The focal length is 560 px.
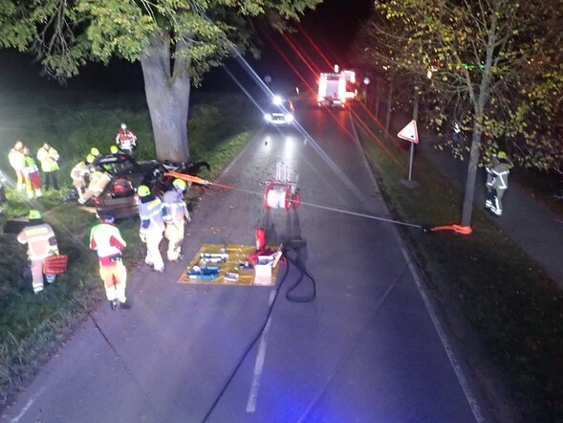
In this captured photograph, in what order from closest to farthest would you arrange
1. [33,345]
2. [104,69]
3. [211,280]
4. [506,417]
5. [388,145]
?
[506,417] → [33,345] → [211,280] → [388,145] → [104,69]

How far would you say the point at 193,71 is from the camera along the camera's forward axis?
705 inches

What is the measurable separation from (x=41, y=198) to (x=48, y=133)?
7114 mm

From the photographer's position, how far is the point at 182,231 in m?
10.7

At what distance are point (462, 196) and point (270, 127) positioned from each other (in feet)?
55.4

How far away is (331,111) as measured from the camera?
40954 millimetres

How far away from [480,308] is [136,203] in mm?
7768

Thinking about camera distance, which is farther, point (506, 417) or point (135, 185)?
point (135, 185)

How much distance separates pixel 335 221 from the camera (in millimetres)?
13342

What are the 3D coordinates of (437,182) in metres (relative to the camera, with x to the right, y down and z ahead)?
(4.95, -0.93, 17.78)

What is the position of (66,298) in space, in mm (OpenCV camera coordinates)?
(-3420, 1377, 9088)

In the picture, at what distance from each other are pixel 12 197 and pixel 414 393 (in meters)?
11.9

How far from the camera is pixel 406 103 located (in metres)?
23.7

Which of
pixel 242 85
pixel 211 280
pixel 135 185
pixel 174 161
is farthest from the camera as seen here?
pixel 242 85

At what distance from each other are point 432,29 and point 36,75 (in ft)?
91.6

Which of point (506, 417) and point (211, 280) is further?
point (211, 280)

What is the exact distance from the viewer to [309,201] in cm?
1513

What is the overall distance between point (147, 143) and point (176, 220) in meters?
12.8

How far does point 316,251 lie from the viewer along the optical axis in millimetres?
11350

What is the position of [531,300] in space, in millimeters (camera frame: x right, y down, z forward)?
(4029, 1422, 8960)

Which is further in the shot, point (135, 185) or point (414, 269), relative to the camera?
point (135, 185)

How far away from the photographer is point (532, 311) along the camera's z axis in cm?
856

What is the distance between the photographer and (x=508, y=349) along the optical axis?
7468 mm
